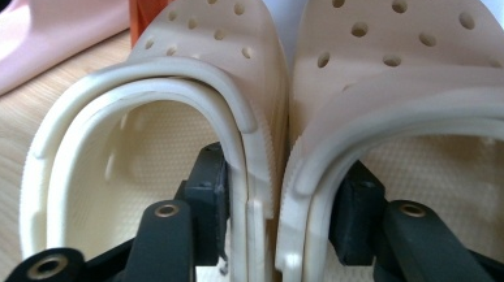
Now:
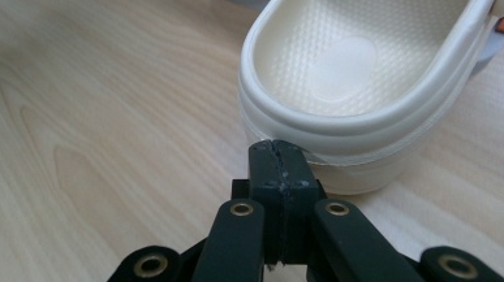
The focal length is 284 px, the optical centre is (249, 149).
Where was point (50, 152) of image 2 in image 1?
out of view
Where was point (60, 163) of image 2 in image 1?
out of view
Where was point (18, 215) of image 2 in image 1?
out of view
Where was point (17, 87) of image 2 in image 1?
out of view
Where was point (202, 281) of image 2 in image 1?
on the gripper
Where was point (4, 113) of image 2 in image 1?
out of view
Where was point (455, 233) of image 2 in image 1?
out of view
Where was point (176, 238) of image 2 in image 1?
out of view
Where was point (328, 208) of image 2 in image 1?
on the gripper
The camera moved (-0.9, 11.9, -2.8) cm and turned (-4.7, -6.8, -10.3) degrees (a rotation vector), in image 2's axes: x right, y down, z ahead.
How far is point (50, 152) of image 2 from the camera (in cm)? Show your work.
Same point in image 1: out of view, so can't triangulate
Depth by eye ~ 18.9 cm
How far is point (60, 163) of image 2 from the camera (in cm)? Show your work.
Same point in image 1: out of view, so can't triangulate
Depth by eye ~ 18.3 cm
